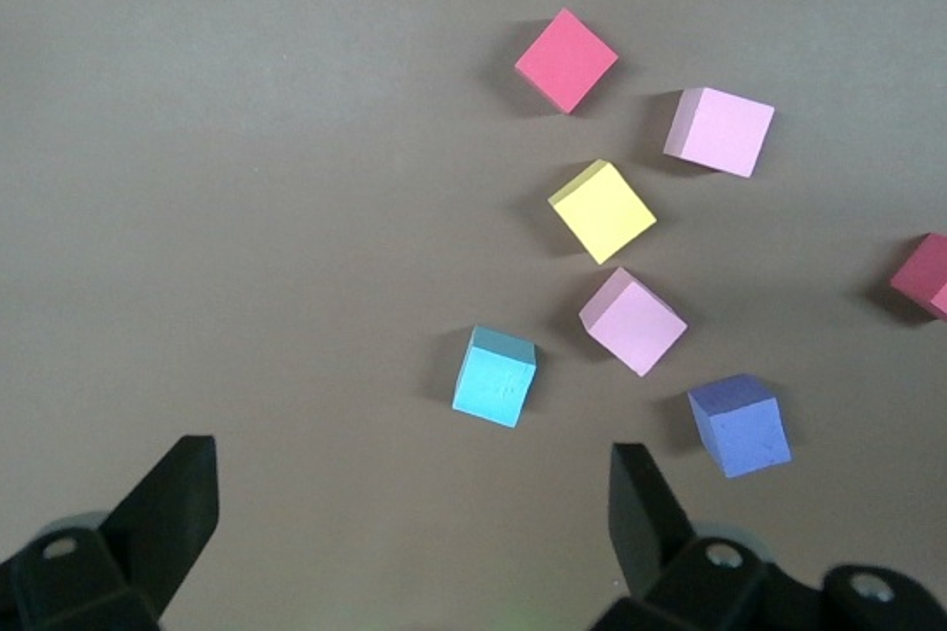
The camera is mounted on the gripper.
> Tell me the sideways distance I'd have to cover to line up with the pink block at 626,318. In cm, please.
right 15.5
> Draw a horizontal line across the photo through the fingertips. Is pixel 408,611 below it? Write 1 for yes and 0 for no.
1
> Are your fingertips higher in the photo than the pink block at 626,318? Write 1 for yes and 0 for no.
0
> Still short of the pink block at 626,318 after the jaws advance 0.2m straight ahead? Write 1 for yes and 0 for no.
1
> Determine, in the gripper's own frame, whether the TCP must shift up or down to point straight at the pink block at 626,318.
down
